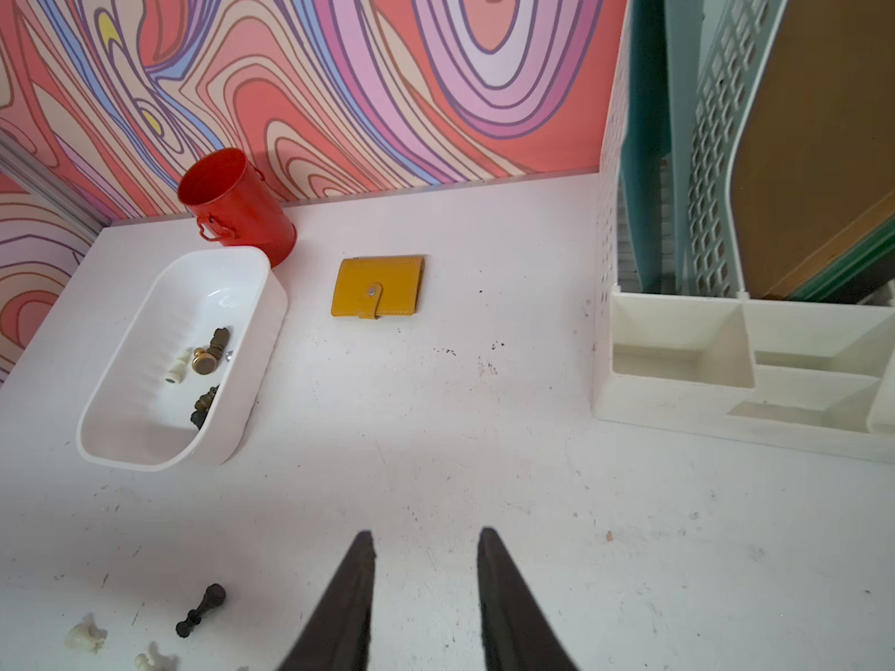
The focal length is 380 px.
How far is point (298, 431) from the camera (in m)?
0.398
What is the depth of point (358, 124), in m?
0.497
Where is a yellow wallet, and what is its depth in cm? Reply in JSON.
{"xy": [377, 287], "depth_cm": 44.3}
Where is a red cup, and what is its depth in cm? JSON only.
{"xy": [250, 225], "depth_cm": 47.3}
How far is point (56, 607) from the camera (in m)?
0.369
